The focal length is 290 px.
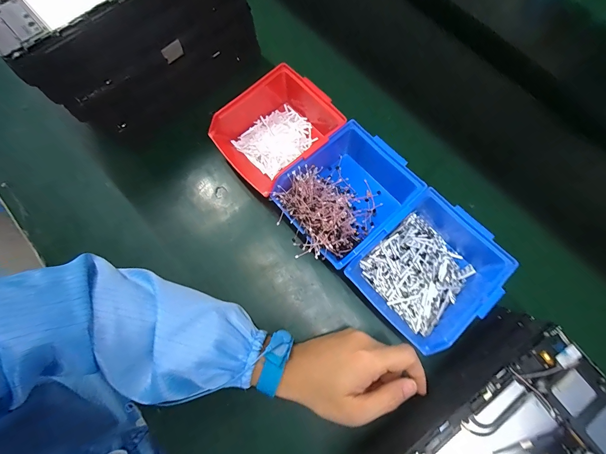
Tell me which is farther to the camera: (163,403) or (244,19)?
(244,19)

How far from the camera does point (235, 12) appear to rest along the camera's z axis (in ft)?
1.190

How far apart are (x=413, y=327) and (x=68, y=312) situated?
0.329m

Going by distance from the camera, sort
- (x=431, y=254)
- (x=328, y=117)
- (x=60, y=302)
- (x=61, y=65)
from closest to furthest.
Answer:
1. (x=60, y=302)
2. (x=61, y=65)
3. (x=431, y=254)
4. (x=328, y=117)

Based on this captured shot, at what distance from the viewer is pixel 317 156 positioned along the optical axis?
35.2 cm

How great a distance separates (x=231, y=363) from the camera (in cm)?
27.3

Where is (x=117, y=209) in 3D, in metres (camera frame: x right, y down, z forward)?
(-0.253, -0.024, 0.401)

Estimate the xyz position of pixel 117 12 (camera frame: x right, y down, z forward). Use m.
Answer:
(-0.171, -0.198, 0.270)

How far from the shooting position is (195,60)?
377 mm

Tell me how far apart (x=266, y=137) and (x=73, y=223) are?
0.280m

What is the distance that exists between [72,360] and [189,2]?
0.374 meters

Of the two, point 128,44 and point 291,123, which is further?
point 291,123

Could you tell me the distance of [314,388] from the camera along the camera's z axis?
272 mm

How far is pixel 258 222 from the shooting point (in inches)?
14.94

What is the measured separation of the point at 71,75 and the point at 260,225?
9.54 inches

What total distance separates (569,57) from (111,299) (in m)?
1.248

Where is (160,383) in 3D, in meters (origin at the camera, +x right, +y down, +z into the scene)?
(-0.132, 0.145, 0.272)

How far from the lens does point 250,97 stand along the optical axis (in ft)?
1.203

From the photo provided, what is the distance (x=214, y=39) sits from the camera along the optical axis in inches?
14.68

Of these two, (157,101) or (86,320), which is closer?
(86,320)

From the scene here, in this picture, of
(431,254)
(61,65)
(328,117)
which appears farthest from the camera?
(328,117)

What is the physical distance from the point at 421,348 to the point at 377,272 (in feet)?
0.298

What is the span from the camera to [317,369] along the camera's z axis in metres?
0.276
